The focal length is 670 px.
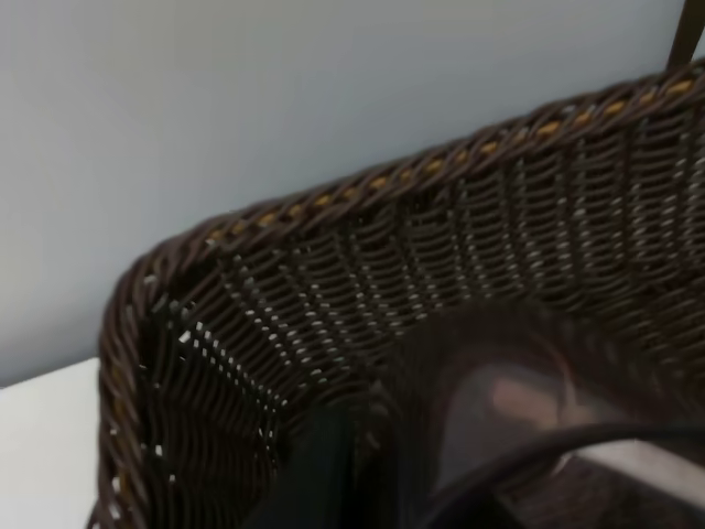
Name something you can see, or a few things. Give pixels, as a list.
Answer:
- cup [501,409]

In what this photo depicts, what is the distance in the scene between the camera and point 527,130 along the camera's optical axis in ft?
0.757

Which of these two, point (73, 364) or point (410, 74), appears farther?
point (73, 364)

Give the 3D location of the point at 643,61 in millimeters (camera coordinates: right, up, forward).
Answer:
(141, 103, 334)

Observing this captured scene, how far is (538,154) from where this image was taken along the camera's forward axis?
0.231 metres

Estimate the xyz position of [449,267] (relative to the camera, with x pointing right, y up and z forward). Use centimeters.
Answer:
(3.5, 0.1, 25.8)

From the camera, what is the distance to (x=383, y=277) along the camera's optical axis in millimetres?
257

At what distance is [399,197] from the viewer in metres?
0.232

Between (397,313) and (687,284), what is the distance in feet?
0.402

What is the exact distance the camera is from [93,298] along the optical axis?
32.2 cm

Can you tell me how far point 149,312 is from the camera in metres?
0.225

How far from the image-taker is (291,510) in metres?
0.086

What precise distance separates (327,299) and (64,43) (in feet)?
0.412

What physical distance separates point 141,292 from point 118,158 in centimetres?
7.1

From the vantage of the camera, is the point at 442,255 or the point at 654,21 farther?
the point at 654,21

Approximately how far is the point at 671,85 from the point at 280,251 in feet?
0.480

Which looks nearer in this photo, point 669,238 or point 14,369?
point 669,238

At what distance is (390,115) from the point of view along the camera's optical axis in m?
0.312
